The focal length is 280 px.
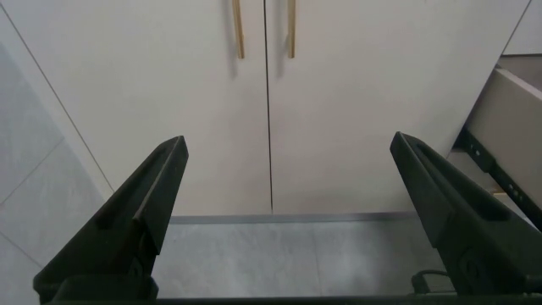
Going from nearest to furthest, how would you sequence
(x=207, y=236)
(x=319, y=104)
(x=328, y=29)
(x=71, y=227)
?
(x=328, y=29) → (x=319, y=104) → (x=71, y=227) → (x=207, y=236)

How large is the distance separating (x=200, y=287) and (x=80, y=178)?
37.7cm

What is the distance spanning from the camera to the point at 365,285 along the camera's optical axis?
26.67 inches

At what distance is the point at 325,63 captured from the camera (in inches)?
16.47

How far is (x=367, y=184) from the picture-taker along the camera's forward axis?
598 mm

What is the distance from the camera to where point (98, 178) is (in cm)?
60.8

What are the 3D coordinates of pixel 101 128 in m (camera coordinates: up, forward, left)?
(0.049, 0.498, 0.302)

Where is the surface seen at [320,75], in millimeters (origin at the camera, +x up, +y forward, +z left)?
(124, 431, -79)

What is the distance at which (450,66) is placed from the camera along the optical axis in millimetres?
425

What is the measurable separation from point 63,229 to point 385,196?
0.674 m

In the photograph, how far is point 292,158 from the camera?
54.4cm

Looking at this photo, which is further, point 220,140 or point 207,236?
point 207,236

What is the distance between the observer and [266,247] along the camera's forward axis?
73.8 cm

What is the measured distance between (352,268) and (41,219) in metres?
0.672

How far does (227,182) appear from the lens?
587mm

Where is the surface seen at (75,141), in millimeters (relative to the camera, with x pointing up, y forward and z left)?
(27, 538, 376)

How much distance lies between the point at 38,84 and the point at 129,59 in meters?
0.183

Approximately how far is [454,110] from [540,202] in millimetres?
200

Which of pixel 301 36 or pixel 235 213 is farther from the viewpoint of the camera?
pixel 235 213

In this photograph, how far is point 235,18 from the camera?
36.9 cm

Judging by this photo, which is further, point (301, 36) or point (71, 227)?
point (71, 227)

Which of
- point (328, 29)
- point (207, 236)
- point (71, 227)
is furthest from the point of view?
point (207, 236)

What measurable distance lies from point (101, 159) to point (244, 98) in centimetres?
32.4
